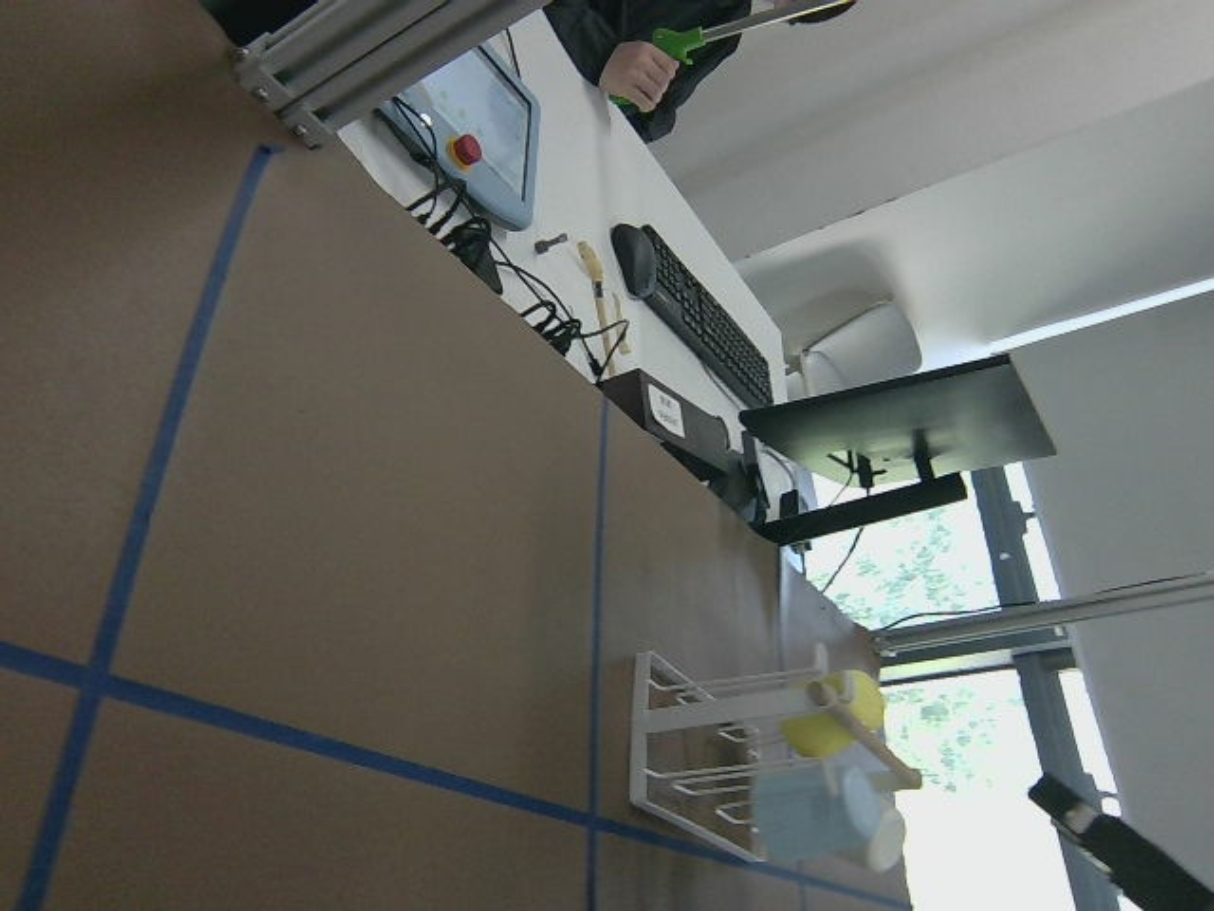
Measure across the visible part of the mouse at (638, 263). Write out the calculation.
Real size ~ 10.3 cm
Edges: (626, 224), (648, 294)
Apparent size = sqrt((648 - 626)**2 + (294 - 224)**2) = 73 px
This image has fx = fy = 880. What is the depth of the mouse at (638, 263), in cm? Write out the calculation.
Distance from the camera = focal length * real size / apparent size = 880 * 10.3 / 73 = 124.2 cm
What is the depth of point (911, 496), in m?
1.215
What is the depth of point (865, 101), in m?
2.400
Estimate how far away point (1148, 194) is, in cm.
222.2
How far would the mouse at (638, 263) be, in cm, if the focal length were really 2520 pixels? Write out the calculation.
Distance from the camera = focal length * real size / apparent size = 2520 * 10.3 / 73 = 355.6 cm
